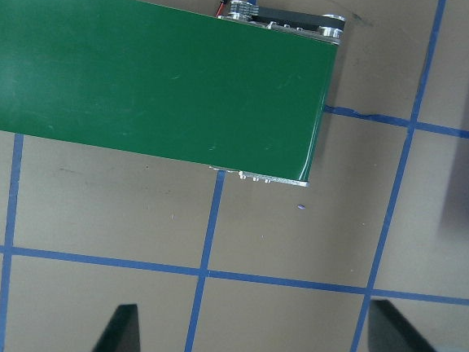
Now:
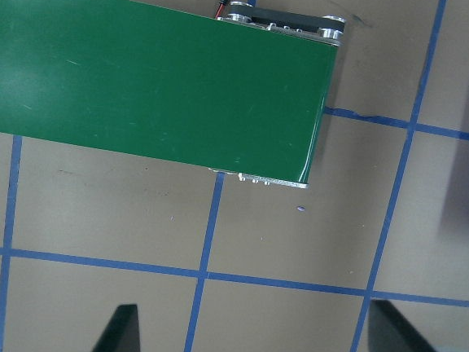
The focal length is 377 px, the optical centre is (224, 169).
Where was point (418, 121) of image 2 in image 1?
[419, 120]
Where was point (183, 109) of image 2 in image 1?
[184, 107]
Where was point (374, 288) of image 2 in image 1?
[375, 287]
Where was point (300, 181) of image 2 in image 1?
[300, 179]
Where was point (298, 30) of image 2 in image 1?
[298, 28]
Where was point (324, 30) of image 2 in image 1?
[324, 28]
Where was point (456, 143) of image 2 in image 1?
[456, 142]
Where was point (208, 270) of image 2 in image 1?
[209, 268]
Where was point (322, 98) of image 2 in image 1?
[322, 96]
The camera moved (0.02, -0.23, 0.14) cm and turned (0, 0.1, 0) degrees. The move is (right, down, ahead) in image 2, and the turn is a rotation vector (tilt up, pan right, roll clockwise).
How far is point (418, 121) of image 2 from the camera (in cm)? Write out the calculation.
In image 1: (419, 120)
Lens distortion: small
With the camera's turn undone = (419, 120) rotated by (0, -0.1, 0) degrees = (418, 120)
Shift in y = 120 − 121 = -1 px, too small to triangulate
Estimated depth ≈ 49.7 cm
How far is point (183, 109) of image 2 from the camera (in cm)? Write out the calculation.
In image 1: (184, 107)
Lens distortion: small
With the camera's turn undone = (184, 107) rotated by (0, -0.1, 0) degrees = (183, 107)
Shift in y = 107 − 109 = -2 px, too small to triangulate
Estimated depth ≈ 38.9 cm
